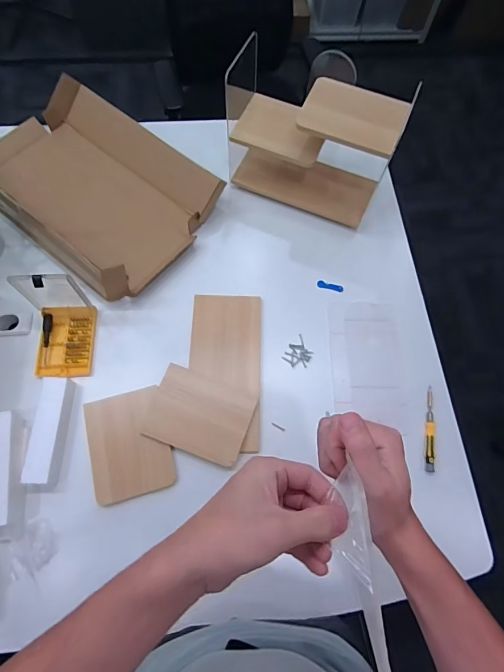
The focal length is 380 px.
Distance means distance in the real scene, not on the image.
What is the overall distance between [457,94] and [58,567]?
251.6cm

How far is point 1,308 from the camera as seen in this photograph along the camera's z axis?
2.821 ft

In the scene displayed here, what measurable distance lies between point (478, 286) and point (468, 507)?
1.231 meters

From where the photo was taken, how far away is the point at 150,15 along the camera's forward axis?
191.5cm

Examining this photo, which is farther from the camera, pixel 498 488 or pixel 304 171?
pixel 498 488

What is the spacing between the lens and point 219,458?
738mm

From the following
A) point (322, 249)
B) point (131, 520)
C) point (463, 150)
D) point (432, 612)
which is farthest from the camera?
point (463, 150)

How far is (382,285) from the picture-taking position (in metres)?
0.880

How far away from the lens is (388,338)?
0.831 m

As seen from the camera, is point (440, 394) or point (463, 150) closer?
point (440, 394)

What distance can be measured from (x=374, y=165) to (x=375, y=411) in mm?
580

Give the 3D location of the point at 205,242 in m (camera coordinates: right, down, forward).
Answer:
(-0.114, -0.227, 0.923)

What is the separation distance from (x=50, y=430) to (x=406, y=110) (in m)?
0.914

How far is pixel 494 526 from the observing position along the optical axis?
146.0 centimetres

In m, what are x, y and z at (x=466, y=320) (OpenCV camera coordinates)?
(0.948, -0.067, 1.680)

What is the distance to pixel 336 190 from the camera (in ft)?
3.081

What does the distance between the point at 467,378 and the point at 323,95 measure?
1.349m

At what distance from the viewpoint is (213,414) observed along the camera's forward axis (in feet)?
2.537

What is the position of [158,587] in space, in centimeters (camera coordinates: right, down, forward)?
(-6.2, 16.7, 25.2)

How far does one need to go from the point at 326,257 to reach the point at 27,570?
2.876 ft

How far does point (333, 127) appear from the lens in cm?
74.4

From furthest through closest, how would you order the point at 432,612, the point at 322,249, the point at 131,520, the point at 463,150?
the point at 463,150 → the point at 322,249 → the point at 131,520 → the point at 432,612
